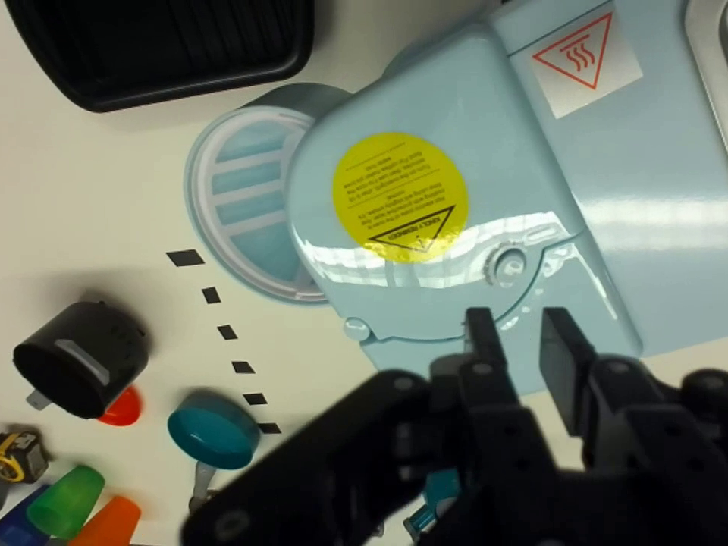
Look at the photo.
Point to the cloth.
cloth not found
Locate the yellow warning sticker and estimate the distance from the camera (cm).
column 401, row 199, 25.2cm
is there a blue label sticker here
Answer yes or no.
no
